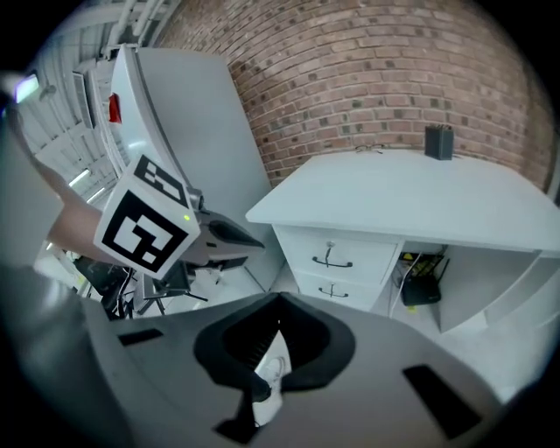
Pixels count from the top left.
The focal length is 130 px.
Operator: how far behind the point at [394, 262], depth-wise, is the point at [305, 141]? (Unit: centimetres) Tell me briefly.
Robot: Approximately 39.4 cm.
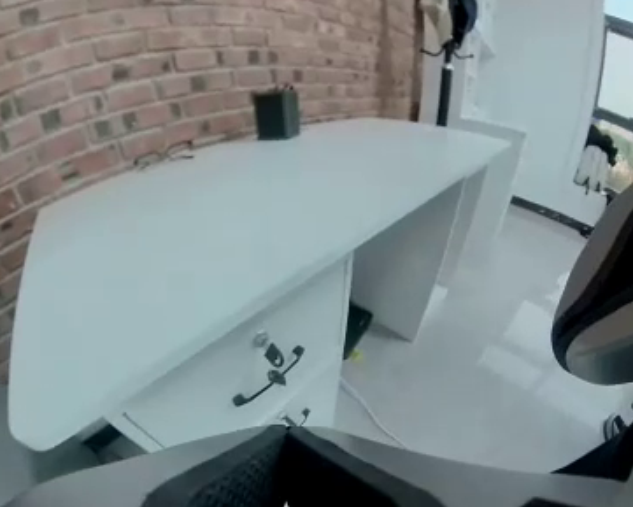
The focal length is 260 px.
Operator: how far behind the point at [121, 225], depth-wise, is the point at [372, 299]? (Unit: centimetres) Tell me briefly.
Robot: Approximately 81.8 cm.
